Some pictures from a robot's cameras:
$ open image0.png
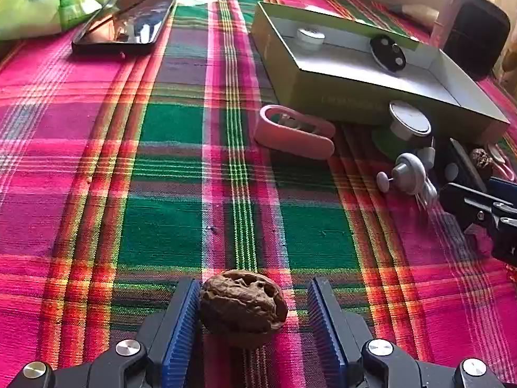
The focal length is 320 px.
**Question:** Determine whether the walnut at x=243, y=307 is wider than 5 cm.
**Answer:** no

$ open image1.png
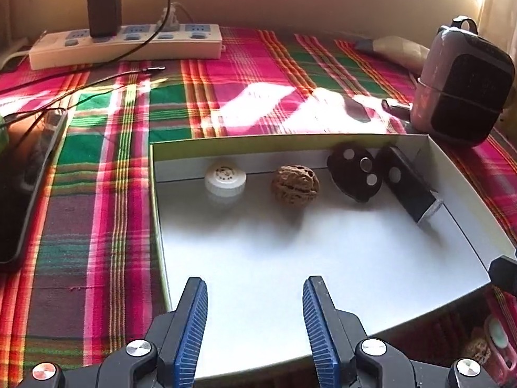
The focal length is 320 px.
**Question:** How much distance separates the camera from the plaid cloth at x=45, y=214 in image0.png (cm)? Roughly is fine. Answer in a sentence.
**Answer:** The camera is 13 cm from the plaid cloth at x=45, y=214 in image0.png.

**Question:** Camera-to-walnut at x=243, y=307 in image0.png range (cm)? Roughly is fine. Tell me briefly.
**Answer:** Estimated at 10 cm.

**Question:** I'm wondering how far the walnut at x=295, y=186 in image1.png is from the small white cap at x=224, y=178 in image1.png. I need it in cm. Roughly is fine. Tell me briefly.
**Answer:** 5 cm or so.

